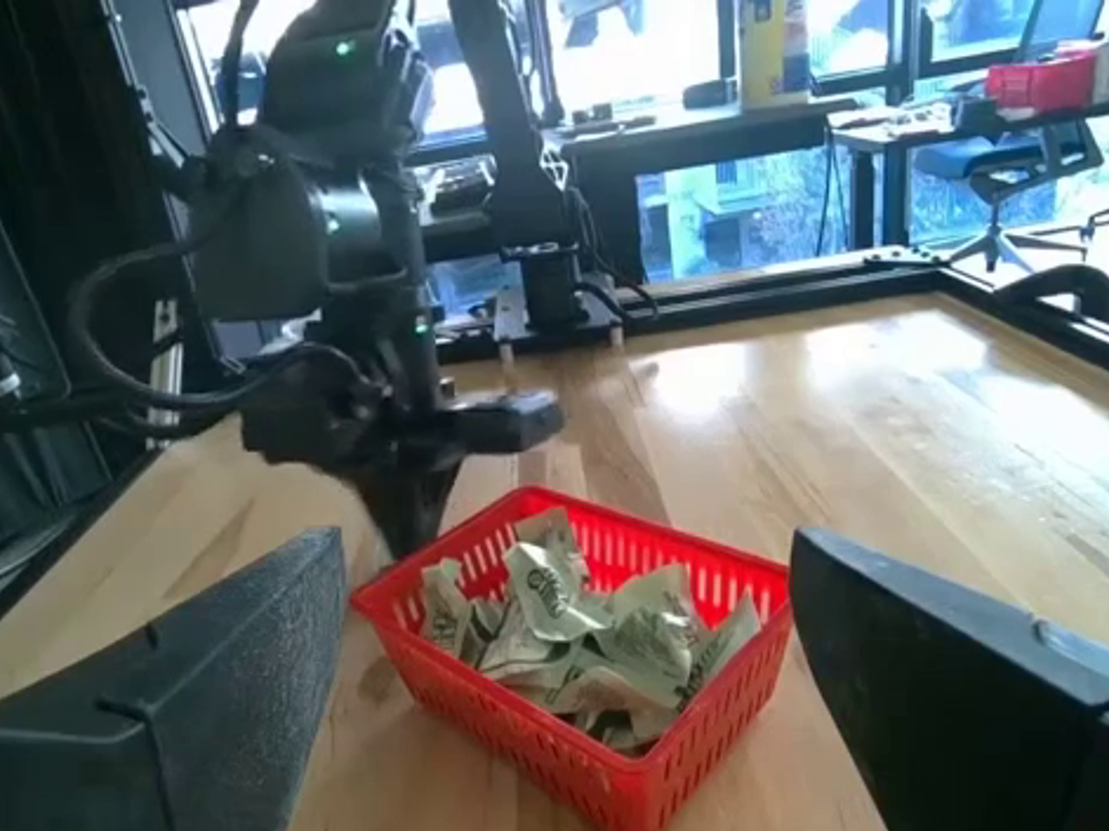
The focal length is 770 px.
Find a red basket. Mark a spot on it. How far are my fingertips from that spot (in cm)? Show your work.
Where the fingertips would meet: pixel (579, 557), depth ≈ 10.9 cm
Red basket: pixel (625, 789), depth ≈ 23.2 cm
Forward = object depth − fingertip depth = 23.2 − 10.9 = 12.3 cm
Right of the fingertips ≈ 2.6 cm
Down from the fingertips ≈ 9.2 cm
Total distance = √(forward² + right² + down²) = √(12.3² + 2.6² + 9.2²) = 15.6 cm
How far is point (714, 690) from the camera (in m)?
0.250
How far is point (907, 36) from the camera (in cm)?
283.1
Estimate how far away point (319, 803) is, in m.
0.298
